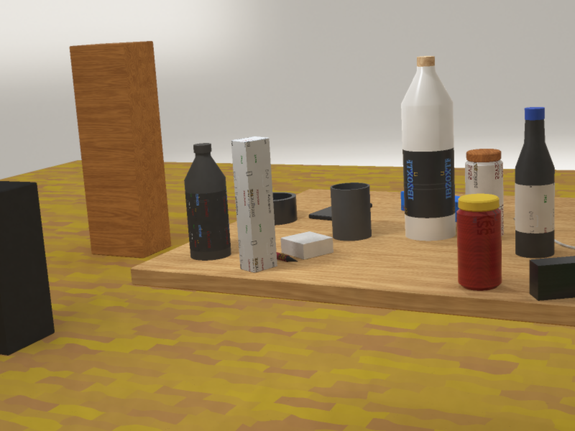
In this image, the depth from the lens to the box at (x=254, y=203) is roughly 1.41 meters.
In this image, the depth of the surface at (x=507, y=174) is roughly 5.91 meters.
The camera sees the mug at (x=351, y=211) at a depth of 1.58 meters.
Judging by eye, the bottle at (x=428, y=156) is 1.53 meters from the camera.
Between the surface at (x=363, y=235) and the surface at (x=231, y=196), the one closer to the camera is the surface at (x=363, y=235).
